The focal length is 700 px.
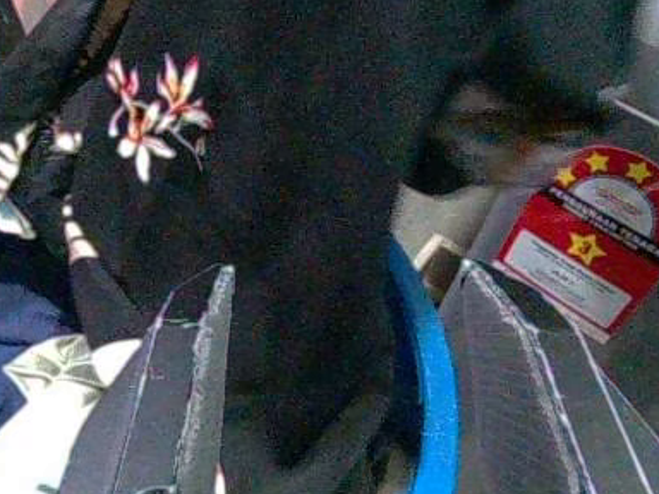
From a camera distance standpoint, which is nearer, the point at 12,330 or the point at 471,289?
the point at 471,289

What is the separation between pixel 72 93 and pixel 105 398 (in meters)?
0.243

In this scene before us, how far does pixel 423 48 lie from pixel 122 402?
0.124 meters

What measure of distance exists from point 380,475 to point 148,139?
0.155m

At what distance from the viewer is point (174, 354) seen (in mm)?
83

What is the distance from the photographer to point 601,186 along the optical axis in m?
0.374

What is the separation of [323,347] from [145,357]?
141mm

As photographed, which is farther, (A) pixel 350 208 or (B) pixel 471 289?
(A) pixel 350 208

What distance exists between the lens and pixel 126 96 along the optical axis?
0.254m

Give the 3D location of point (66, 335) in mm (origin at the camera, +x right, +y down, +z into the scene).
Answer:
(-127, 43, 327)

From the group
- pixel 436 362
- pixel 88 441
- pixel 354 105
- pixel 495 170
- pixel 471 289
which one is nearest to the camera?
pixel 88 441

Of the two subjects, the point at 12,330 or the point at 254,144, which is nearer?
the point at 254,144

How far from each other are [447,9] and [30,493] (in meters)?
0.198

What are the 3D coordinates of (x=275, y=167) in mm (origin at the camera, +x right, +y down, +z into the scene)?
(-17, -25, 216)

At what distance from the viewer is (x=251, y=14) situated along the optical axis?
212mm

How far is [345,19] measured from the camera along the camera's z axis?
0.182m

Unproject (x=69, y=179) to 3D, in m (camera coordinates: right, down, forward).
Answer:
(-0.114, -0.030, 0.293)

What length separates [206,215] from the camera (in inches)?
9.57

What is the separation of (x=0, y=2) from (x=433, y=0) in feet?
1.348

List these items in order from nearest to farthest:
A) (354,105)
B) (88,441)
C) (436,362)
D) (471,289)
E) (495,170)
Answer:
(88,441), (471,289), (354,105), (495,170), (436,362)

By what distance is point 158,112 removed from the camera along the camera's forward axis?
24.7cm

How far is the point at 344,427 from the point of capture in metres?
0.236

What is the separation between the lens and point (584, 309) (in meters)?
0.418
